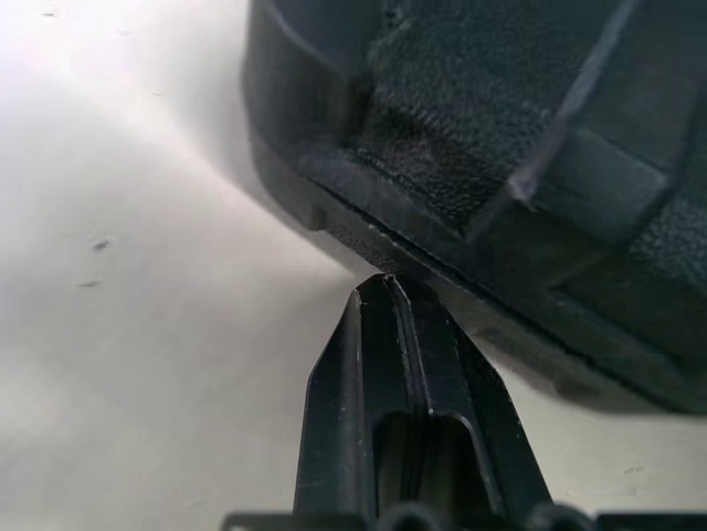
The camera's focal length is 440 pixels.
is the surface at [155, 30] nearer to camera compared to the surface at [429, 227]
True or false? Answer: False.
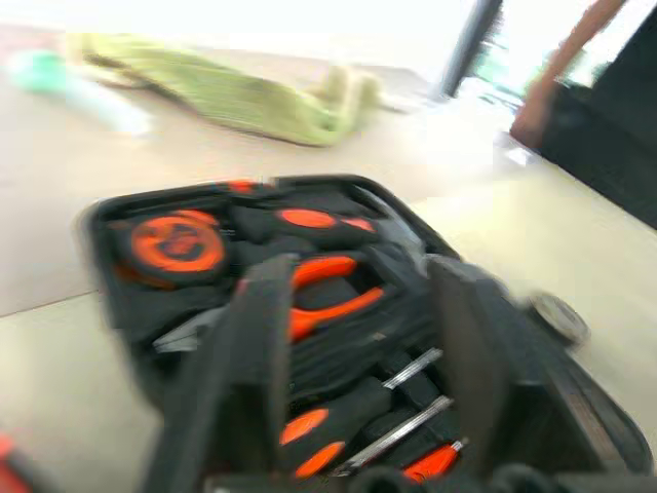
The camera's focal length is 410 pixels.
is the surface at [118, 471] nearer to camera compared to the surface at [532, 451]
True or false? Answer: False.
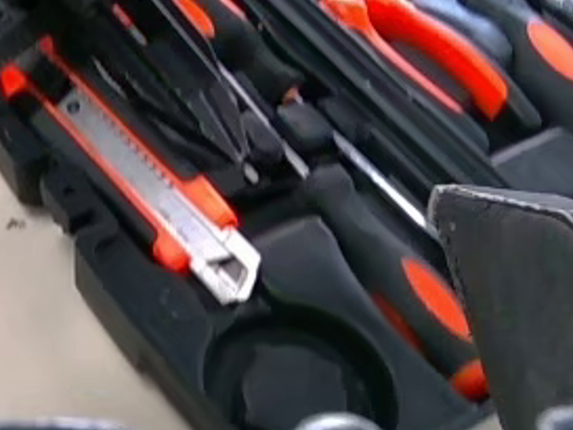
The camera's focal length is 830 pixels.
is the surface at [362, 227] nearer to camera compared to the surface at [416, 72]
True or false? Answer: True.
